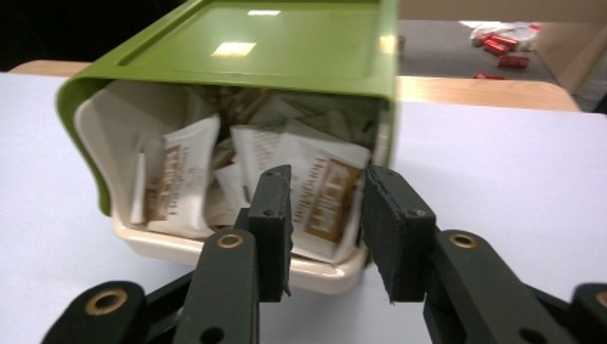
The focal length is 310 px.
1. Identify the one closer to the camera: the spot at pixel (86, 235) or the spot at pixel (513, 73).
The spot at pixel (86, 235).
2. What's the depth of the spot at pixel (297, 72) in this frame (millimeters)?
134 millimeters.
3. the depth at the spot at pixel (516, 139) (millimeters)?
283 millimeters.
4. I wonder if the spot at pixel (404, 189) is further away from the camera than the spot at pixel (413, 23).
No.
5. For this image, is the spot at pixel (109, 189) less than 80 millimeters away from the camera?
No.
